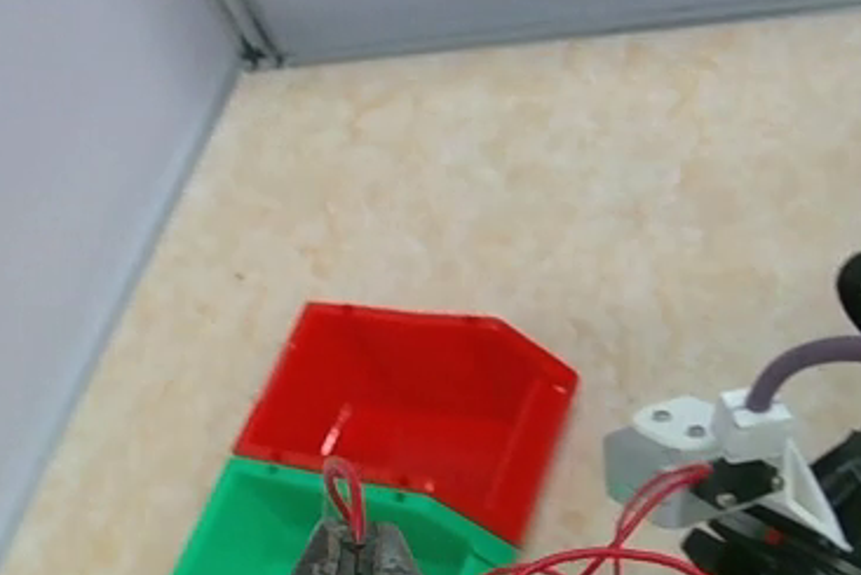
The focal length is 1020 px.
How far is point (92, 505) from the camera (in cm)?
76.6
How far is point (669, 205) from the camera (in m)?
0.703
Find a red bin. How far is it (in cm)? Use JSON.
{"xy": [421, 395], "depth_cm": 69.1}
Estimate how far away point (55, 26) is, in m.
0.824
